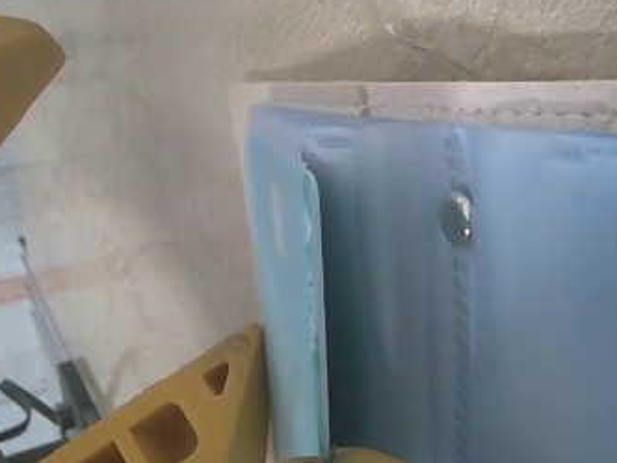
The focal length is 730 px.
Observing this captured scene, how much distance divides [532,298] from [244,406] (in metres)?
0.074

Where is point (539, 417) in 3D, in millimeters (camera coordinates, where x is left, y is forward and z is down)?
(-27, 84, 22)

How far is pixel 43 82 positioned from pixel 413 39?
0.130 m

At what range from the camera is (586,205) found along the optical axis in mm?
73

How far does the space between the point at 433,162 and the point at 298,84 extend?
49 mm

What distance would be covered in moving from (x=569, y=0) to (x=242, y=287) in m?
0.121

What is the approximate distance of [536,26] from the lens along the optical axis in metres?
0.081

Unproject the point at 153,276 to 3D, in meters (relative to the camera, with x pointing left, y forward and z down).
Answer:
(0.055, 0.262, 0.016)

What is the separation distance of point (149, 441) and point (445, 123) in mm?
83

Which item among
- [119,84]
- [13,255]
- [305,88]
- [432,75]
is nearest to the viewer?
[432,75]

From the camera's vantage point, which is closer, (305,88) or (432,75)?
(432,75)

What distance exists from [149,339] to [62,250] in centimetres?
19.2

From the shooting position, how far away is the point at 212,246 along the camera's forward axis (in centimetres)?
19.7

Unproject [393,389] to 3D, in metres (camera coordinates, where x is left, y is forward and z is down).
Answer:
(-0.013, 0.109, 0.024)

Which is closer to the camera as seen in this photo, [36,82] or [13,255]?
[36,82]

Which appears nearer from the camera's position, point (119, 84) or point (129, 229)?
point (119, 84)

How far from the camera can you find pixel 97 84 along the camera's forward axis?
0.282 metres

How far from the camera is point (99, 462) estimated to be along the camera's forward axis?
0.435 ft

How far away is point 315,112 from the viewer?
12.8cm

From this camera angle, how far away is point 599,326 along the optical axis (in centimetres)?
7.4

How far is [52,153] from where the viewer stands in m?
0.415

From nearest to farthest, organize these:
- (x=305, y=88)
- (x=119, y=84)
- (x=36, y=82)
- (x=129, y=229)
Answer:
(x=305, y=88), (x=36, y=82), (x=119, y=84), (x=129, y=229)

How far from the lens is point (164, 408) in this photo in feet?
0.452
